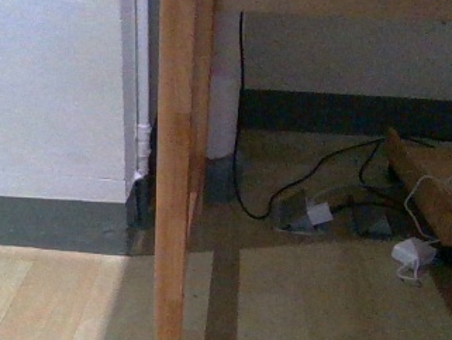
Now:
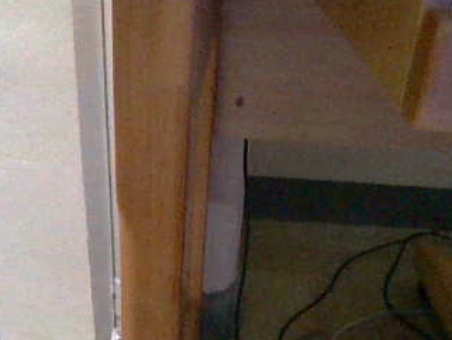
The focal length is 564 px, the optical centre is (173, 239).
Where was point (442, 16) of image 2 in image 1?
moved
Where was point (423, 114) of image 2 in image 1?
moved
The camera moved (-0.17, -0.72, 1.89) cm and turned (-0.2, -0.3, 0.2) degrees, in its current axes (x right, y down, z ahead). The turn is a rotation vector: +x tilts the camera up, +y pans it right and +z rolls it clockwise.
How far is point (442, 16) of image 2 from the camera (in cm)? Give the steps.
Match in image 1: it moved, so can't triangulate
Depth by eye ≈ 23.3 cm
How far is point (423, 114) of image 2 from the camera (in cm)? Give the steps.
Match in image 1: it moved, so can't triangulate
Depth by eye ≈ 24.9 cm
